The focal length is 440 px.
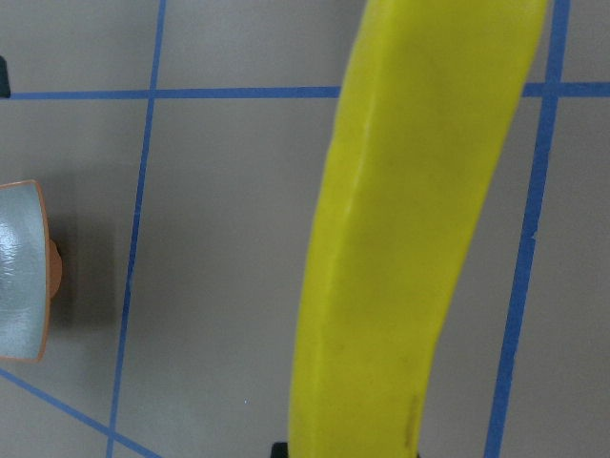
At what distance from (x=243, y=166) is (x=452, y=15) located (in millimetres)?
353

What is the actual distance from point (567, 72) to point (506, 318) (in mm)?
179

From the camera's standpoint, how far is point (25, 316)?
1.696ft

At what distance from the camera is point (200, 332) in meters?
0.459

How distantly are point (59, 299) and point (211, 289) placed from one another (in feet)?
0.848

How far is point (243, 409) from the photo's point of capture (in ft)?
1.412

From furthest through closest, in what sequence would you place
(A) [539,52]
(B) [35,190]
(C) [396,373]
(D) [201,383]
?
(B) [35,190] > (D) [201,383] > (A) [539,52] > (C) [396,373]

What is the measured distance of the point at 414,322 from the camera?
0.373 ft

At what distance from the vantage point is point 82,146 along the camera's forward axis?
0.561 m

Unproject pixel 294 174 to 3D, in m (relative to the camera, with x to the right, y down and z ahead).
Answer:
(-0.011, -0.050, 0.410)

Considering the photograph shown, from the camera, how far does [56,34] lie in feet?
1.946

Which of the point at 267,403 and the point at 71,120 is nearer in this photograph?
the point at 267,403

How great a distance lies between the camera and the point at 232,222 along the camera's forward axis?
44.3 cm

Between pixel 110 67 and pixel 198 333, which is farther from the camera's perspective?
pixel 110 67

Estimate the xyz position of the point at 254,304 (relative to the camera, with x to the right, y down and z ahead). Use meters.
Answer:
(-0.050, 0.075, 0.427)

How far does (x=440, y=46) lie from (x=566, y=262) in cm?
26.1

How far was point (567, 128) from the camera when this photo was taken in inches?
11.98

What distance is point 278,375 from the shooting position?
1.353ft

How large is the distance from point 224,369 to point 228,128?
24.4cm

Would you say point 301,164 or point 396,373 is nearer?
point 396,373

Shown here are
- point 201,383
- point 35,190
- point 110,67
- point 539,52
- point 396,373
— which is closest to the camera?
point 396,373

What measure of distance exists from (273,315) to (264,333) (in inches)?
0.81

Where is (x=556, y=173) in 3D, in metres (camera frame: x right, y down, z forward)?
(0.175, -0.038, 0.307)
